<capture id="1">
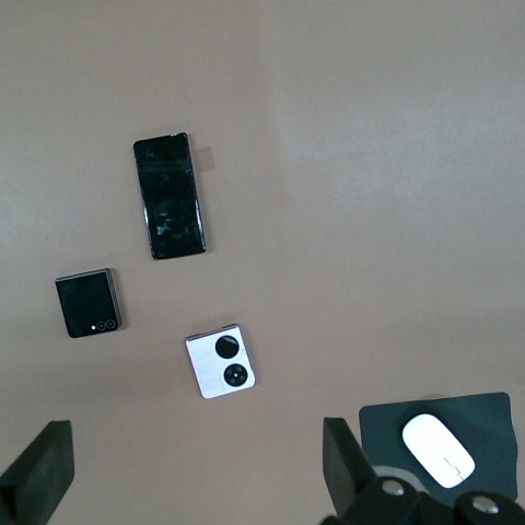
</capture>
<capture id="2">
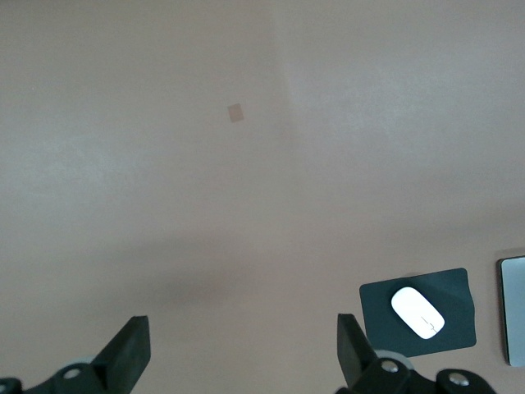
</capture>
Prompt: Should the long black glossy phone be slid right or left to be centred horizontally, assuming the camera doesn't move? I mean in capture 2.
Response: left

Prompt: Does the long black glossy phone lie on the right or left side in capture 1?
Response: left

